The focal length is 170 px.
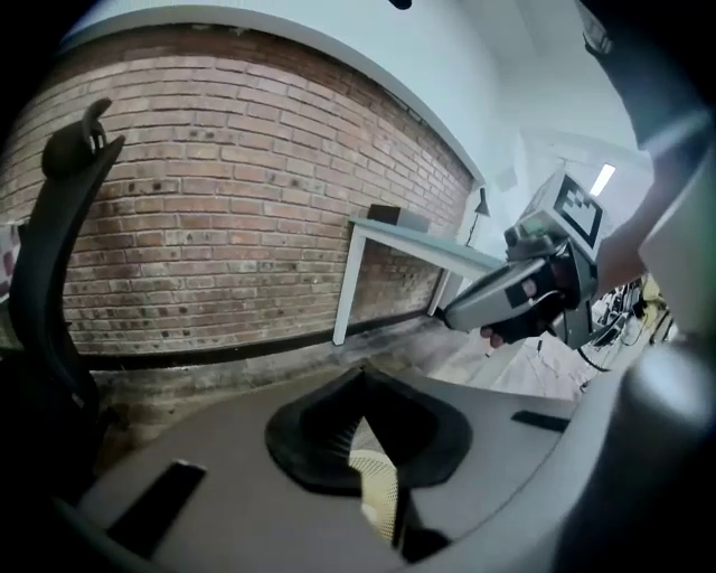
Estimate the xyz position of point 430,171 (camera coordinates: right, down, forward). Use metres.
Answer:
(0.464, -0.748, 0.961)

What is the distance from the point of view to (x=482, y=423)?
3.8 centimetres

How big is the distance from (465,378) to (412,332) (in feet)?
1.77

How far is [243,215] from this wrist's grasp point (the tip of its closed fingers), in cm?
68.0

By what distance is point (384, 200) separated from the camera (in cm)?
86.1

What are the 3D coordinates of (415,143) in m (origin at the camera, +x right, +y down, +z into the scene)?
(0.326, -0.828, 0.806)

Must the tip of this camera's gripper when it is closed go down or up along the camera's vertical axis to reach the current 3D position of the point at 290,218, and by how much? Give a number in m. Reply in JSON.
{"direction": "up", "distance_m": 0.319}

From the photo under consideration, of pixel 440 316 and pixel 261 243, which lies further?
pixel 440 316

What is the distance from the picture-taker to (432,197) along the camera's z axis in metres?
1.07

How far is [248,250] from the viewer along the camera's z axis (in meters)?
0.59

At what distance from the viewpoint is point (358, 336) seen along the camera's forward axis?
1.16 metres

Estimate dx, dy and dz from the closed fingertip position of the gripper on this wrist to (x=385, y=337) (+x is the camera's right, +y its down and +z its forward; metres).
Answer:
(0.177, 0.344, 1.103)

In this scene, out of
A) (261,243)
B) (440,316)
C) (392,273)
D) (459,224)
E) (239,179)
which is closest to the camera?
(239,179)

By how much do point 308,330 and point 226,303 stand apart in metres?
0.46

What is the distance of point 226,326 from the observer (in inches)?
25.20

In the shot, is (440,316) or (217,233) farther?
(440,316)

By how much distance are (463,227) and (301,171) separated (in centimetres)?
153.2

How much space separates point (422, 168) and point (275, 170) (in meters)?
0.86

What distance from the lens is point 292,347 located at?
891 mm

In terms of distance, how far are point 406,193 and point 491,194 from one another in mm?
1054

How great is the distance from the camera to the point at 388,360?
1.00 meters

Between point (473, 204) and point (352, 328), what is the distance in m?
1.58

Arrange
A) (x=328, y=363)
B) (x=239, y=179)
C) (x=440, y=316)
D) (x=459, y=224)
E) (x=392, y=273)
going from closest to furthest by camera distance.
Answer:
(x=239, y=179)
(x=328, y=363)
(x=392, y=273)
(x=459, y=224)
(x=440, y=316)

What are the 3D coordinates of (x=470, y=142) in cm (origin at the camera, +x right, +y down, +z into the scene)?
(79.0, -101.6, 87.4)

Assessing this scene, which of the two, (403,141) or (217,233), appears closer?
(217,233)

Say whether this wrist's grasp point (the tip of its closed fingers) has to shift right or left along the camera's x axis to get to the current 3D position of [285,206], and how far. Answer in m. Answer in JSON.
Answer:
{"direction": "left", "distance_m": 0.303}

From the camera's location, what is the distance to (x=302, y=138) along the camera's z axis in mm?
517
